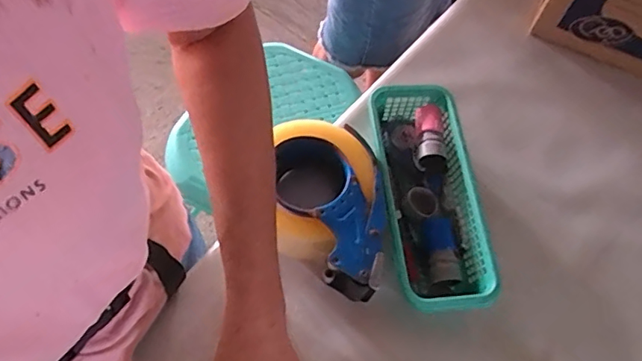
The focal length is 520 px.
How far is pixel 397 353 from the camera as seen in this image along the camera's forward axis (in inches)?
17.80

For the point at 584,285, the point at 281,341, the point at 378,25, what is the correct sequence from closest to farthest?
1. the point at 281,341
2. the point at 584,285
3. the point at 378,25

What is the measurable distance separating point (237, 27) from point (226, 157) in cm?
9.1

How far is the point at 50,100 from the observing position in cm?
21.0

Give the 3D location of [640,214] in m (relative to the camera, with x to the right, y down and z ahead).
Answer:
(0.319, 0.034, 0.520)

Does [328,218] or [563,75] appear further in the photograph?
[563,75]

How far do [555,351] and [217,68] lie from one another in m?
0.38

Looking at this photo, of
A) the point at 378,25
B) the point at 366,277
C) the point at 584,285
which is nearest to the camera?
the point at 366,277

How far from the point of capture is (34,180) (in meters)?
0.21

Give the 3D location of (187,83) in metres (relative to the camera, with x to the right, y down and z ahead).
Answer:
(-0.098, -0.071, 0.380)

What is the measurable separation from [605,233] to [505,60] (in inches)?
8.58

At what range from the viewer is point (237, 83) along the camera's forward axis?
37.0cm

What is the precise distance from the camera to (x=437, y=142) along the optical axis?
510 millimetres

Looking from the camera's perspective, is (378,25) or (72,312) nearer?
(72,312)

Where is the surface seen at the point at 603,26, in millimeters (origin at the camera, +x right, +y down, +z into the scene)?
(307, -168, 565)

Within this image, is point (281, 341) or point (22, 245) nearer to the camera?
point (22, 245)

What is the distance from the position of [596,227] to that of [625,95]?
0.566ft

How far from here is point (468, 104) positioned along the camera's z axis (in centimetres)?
57.5

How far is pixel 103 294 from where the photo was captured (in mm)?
324

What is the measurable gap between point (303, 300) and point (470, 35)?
1.239 feet

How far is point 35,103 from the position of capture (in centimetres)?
20.6

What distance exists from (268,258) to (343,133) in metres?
0.17

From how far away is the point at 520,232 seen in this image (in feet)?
1.70
